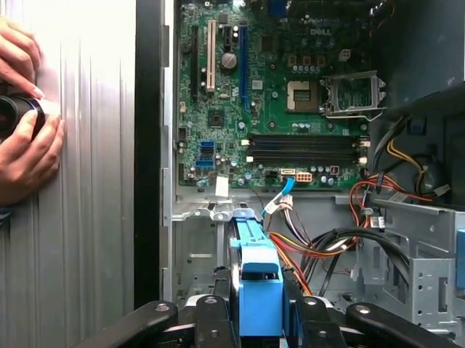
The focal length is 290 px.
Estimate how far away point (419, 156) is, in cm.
37.9
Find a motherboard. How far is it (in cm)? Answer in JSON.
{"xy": [278, 81], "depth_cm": 36.8}
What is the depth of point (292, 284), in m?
0.136
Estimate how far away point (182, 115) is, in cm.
36.6
